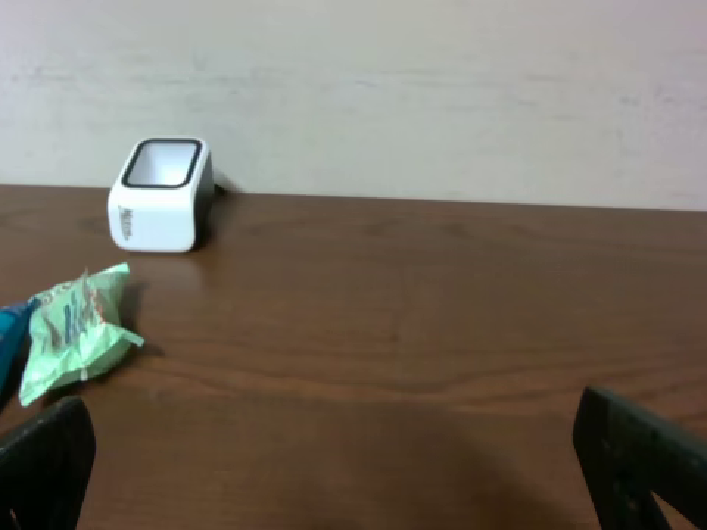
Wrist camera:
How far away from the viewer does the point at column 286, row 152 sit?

0.588 metres

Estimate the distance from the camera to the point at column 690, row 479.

0.069 metres

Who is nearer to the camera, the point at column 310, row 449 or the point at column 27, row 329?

The point at column 310, row 449

